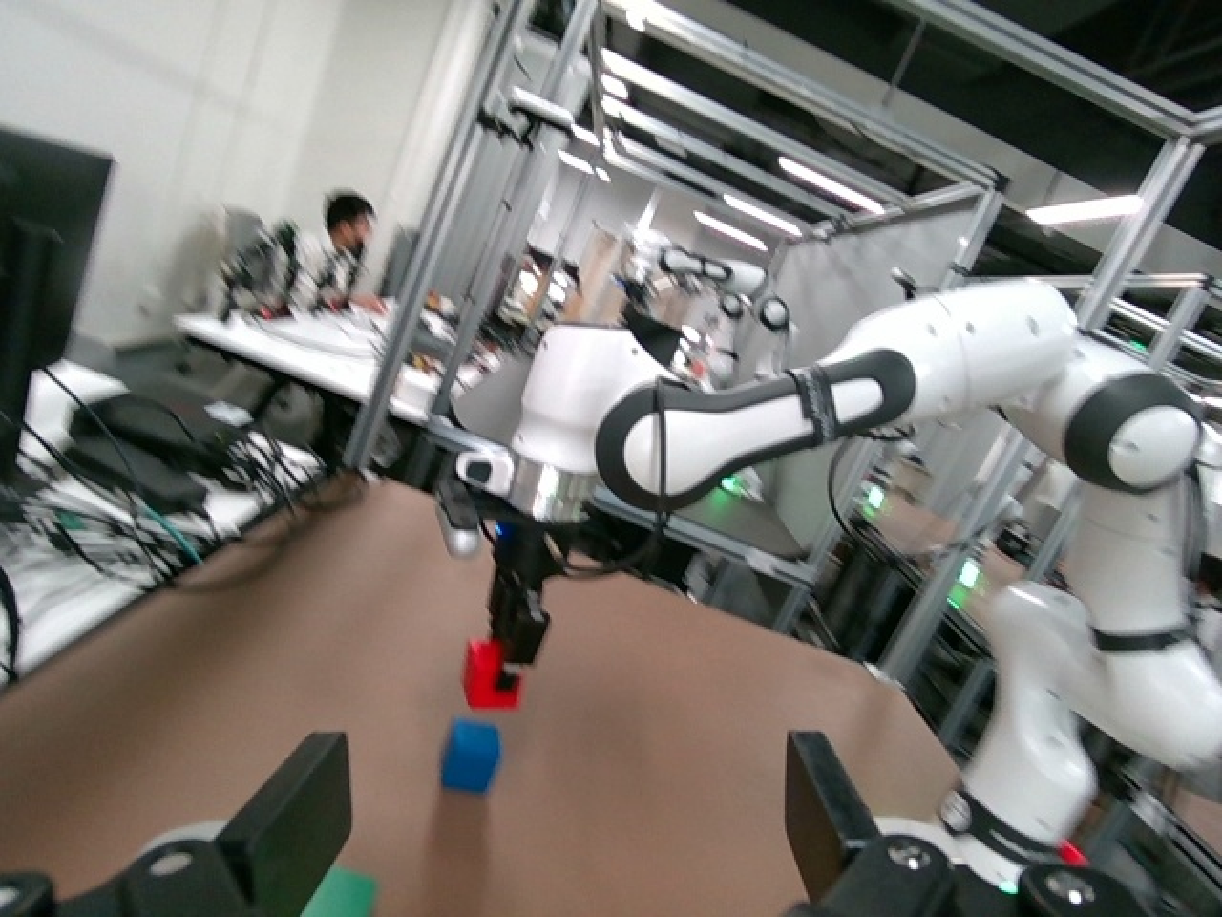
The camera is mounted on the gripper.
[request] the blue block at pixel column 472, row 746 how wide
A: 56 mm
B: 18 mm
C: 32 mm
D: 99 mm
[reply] A
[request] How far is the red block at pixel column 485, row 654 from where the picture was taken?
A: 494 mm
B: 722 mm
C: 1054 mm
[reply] B
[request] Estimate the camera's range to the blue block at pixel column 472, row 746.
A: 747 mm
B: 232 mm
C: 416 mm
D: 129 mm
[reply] A
